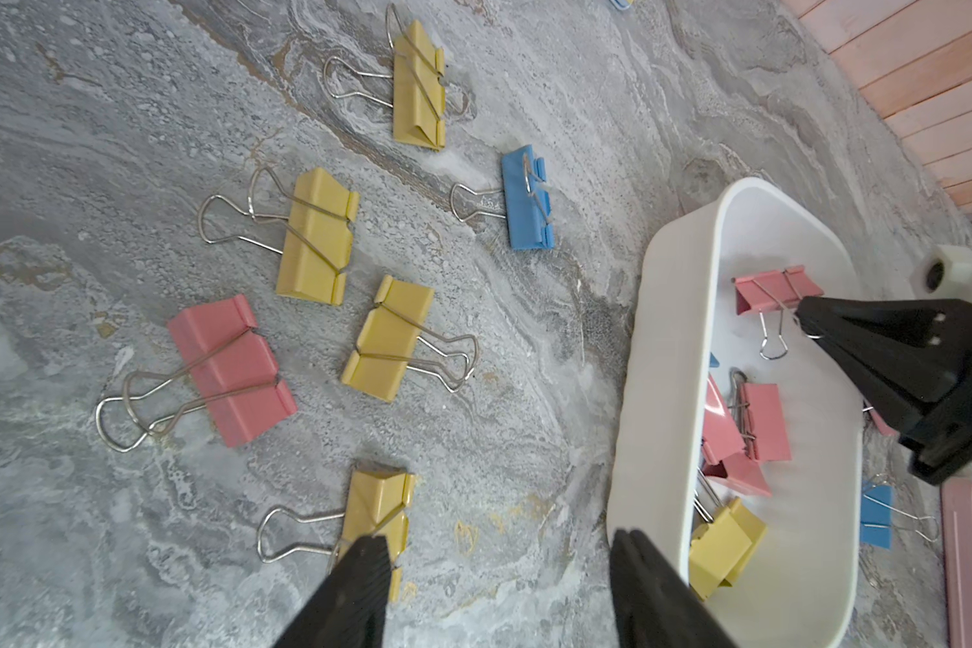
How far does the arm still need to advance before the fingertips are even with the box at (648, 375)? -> Still 0.14 m.
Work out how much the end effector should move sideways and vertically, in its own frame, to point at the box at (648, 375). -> Move the gripper 0.08 m to the right and 0.06 m down.
